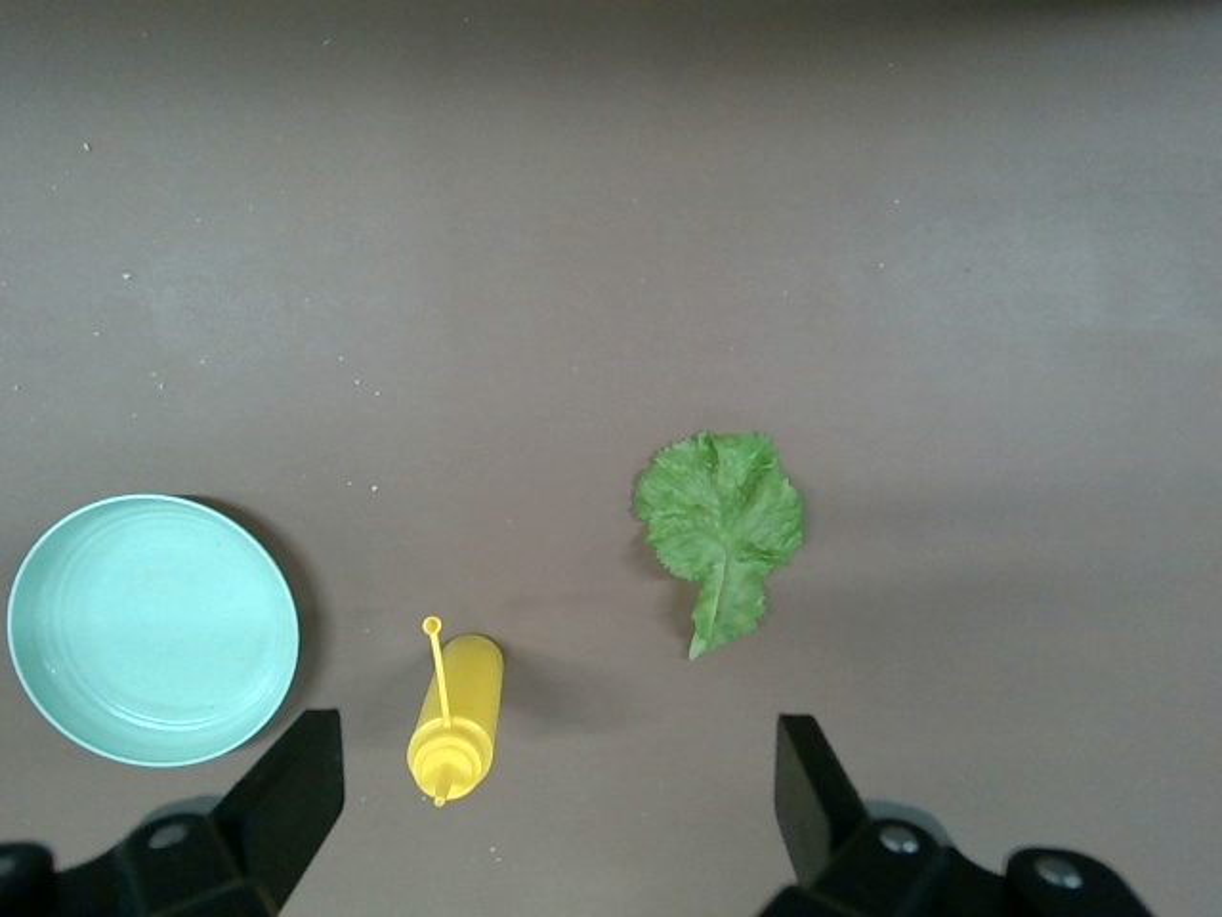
Input: Measured side to side, is the mint green plate larger than 10 centimetres? Answer yes or no.
Output: Yes
Input: Please tell me the depth of the green lettuce leaf as seen from the camera. In centimetres, please.
Output: About 54.0 centimetres
Input: The yellow squeeze bottle and the mint green plate: which of them is farther from the lens?
Output: The mint green plate
Input: how far between the yellow squeeze bottle at (x=451, y=744) and the green lettuce leaf at (x=718, y=505)
In centimetres, please.
Output: About 24.7 centimetres
